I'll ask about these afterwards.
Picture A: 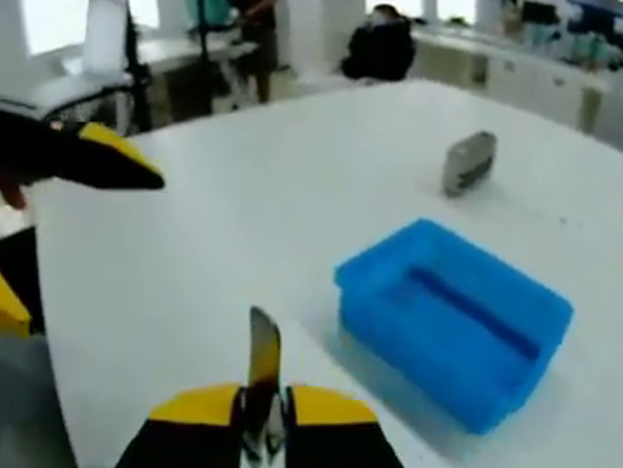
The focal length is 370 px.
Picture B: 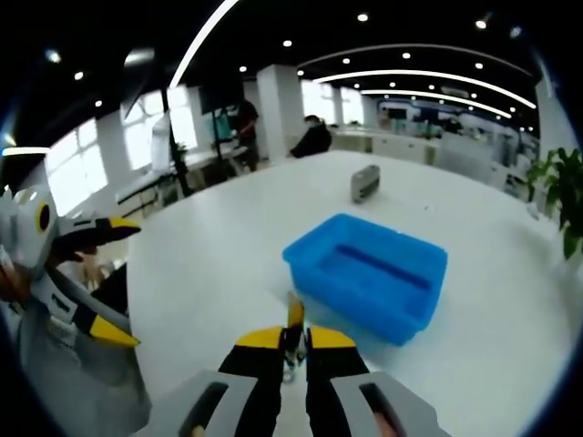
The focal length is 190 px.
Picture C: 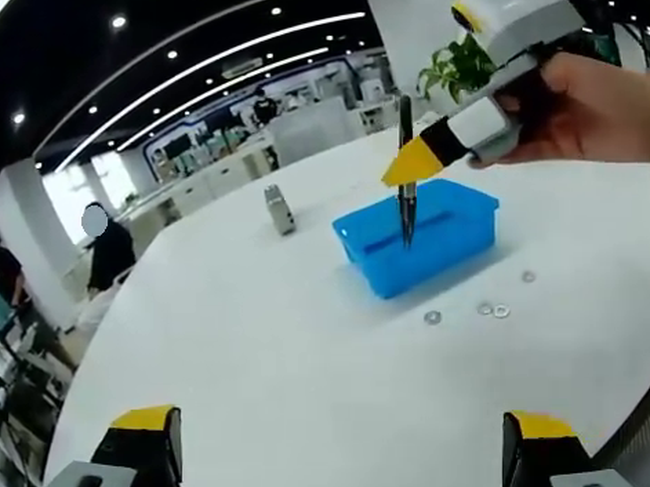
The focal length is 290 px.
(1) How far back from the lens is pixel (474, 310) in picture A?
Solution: 31.0 cm.
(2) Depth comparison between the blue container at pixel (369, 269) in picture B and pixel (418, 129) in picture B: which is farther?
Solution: Pixel (418, 129) in picture B.
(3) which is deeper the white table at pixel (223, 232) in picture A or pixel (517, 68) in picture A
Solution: Pixel (517, 68) in picture A.
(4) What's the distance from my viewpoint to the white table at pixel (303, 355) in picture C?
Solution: 26.4 cm.
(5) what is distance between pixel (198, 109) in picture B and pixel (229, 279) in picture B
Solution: 454.3 cm.
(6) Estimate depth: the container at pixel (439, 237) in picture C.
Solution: 27.0 cm.
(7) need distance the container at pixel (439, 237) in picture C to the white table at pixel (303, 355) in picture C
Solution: 17.5 cm.
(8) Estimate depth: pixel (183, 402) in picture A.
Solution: 8.6 cm.
